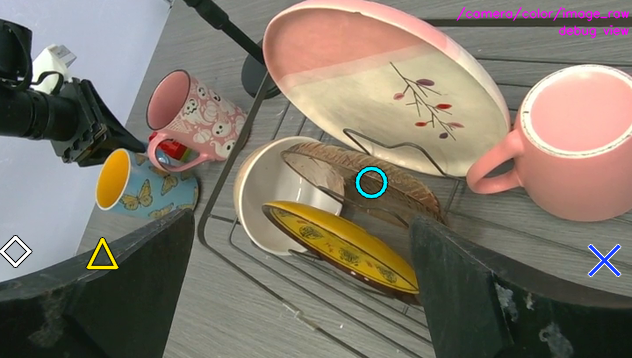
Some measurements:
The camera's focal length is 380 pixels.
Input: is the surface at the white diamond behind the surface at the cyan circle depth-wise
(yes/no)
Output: yes
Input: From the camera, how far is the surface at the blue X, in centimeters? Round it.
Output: 29 centimetres
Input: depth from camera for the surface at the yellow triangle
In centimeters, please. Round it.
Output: 10 centimetres
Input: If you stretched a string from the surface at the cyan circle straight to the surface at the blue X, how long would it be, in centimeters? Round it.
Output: 19 centimetres
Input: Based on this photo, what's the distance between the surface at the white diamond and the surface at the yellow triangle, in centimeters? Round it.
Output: 79 centimetres
